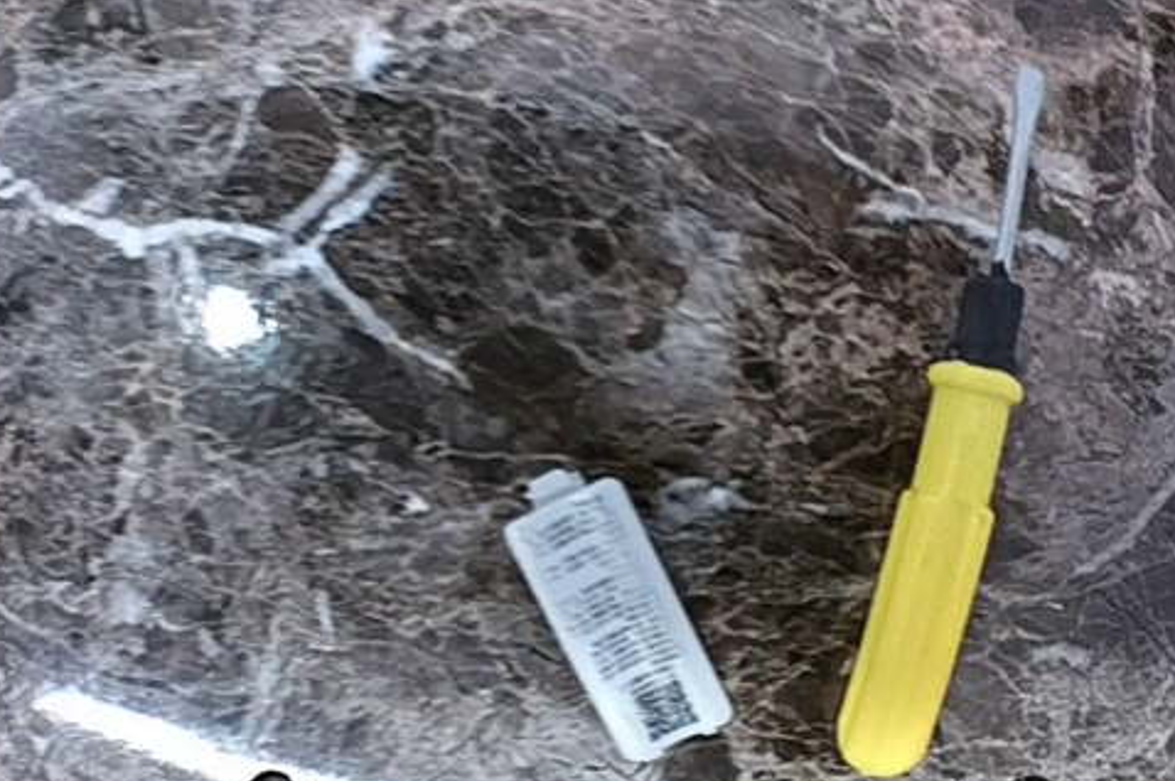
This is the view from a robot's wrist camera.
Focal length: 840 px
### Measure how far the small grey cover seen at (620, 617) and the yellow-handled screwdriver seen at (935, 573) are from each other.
6.0 cm

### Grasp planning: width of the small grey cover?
2.4 cm

